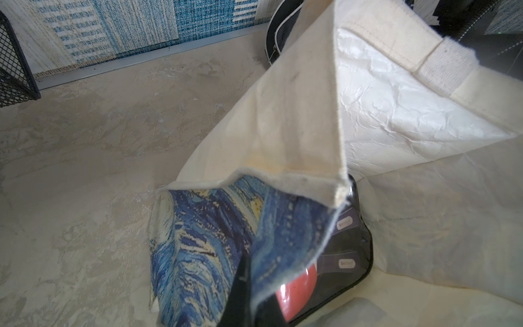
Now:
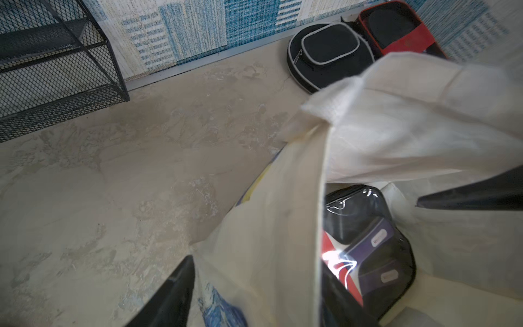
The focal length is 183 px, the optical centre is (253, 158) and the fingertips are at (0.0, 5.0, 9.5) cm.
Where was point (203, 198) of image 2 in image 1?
[151, 215]
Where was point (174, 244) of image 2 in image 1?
[113, 276]
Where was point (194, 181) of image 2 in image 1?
[139, 195]
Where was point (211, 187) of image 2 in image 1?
[161, 202]
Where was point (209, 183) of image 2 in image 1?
[159, 196]
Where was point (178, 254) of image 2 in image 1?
[118, 288]
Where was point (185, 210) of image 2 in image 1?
[127, 232]
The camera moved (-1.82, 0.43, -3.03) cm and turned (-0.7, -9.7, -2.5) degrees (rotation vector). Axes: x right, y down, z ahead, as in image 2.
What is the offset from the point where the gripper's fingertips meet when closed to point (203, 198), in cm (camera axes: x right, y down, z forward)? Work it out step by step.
Match in image 1: (151, 215)
Lens distortion: small
Without the rotation = (151, 215) rotated by (0.7, 9.7, 2.5) degrees = (187, 205)
Shift in x = 187 − 203 = -16 px
Pixels from centre = 187 − 253 = -66 px
Depth = (focal length × move right − pixels from centre × move ahead) ÷ shift = (183 × (-1.82) − (-66) × (-3.03)) ÷ (-16) = (-333.06 − 199.98) ÷ (-16) = -533.04 ÷ (-16) = 33.3 cm
Right of the camera ≈ -9.0 cm
Down from the camera ≈ 6.8 cm
Offset = (right, down, depth) − fingertips = (-9.0, 6.8, 33.3) − (0.0, 5.0, 9.5) = (-9.0, 1.8, 23.8) cm
Between the fingers? no
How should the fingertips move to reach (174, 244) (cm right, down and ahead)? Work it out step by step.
Match in image 1: (113, 276)
Lens distortion: small
Without the rotation = (113, 276) rotated by (0.7, 9.7, 2.5) degrees = (153, 256)
Shift in x = 153 − 174 = -21 px
Pixels from centre = 153 − 253 = -100 px
Depth = (focal length × move right − pixels from centre × move ahead) ÷ shift = (183 × (-1.82) − (-100) × (-3.03)) ÷ (-21) = (-333.06 − 303) ÷ (-21) = -636.06 ÷ (-21) = 30.3 cm
Right of the camera ≈ -12.9 cm
Down from the camera ≈ 13.3 cm
Offset = (right, down, depth) − fingertips = (-12.9, 13.3, 30.3) − (0.0, 5.0, 9.5) = (-12.9, 8.3, 20.8) cm
Between the fingers? no
